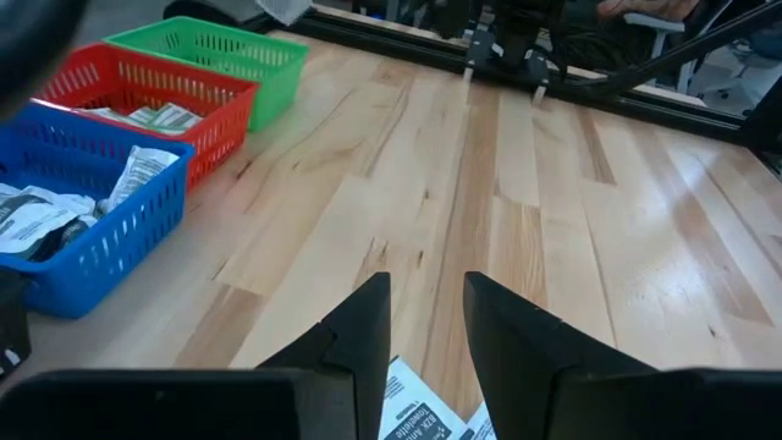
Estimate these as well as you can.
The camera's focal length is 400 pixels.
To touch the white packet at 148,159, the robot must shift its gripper 0.165 meters left, 0.009 meters up and 0.149 meters forward.
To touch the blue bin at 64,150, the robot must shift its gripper 0.236 meters left, 0.011 meters up and 0.171 meters forward.
